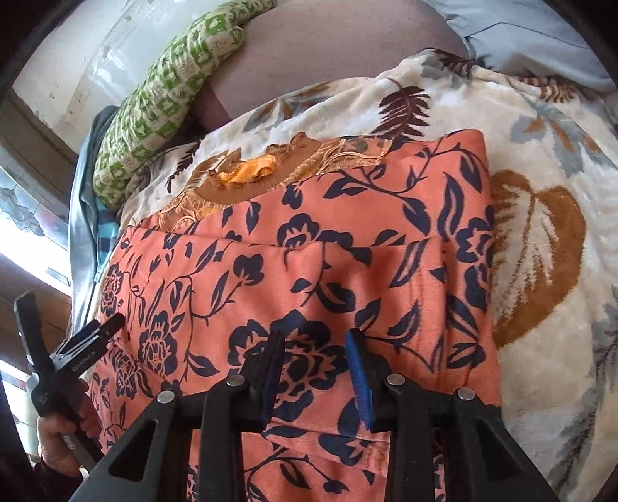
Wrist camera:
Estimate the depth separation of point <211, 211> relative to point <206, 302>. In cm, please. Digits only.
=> 6.8
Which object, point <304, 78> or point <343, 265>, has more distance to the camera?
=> point <304, 78>
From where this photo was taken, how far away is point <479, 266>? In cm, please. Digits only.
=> 9.7
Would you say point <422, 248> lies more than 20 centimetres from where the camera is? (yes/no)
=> no
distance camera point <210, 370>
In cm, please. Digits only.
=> 14.0
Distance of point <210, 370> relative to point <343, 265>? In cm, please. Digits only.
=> 11.1
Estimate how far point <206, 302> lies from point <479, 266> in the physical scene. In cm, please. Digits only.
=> 17.9
